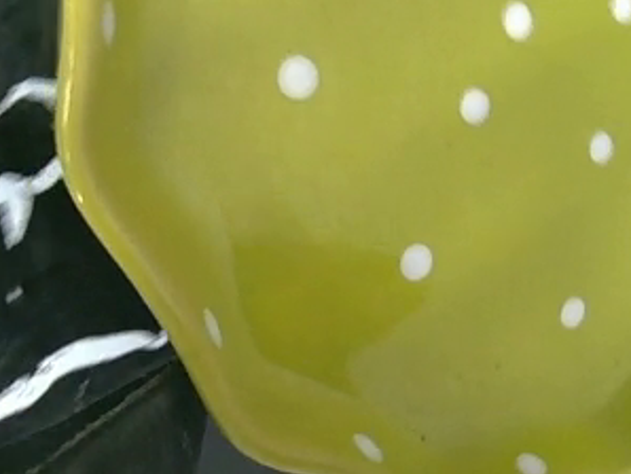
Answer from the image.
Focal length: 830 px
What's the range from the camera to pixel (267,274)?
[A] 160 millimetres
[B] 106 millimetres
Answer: A
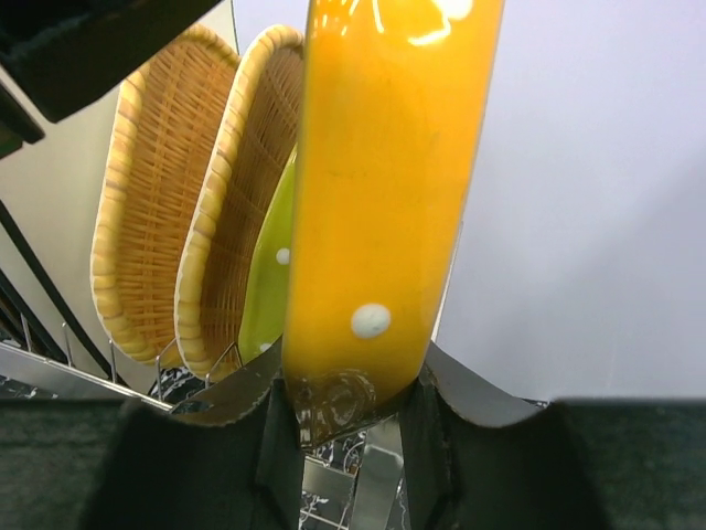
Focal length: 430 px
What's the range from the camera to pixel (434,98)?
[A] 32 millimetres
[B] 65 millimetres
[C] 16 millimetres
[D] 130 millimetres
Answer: B
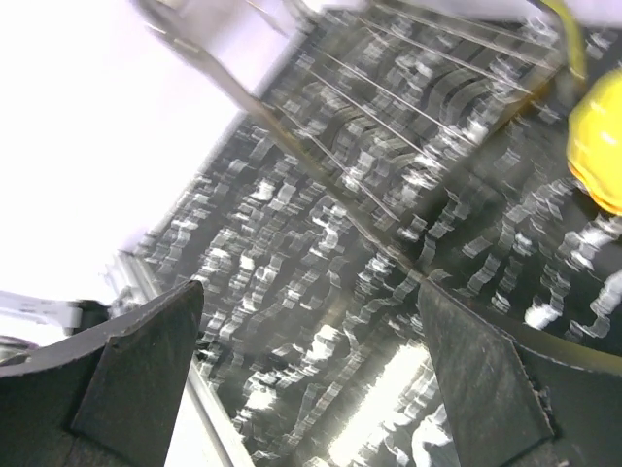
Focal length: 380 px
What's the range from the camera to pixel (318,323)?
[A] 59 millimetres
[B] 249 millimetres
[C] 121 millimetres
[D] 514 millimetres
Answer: D
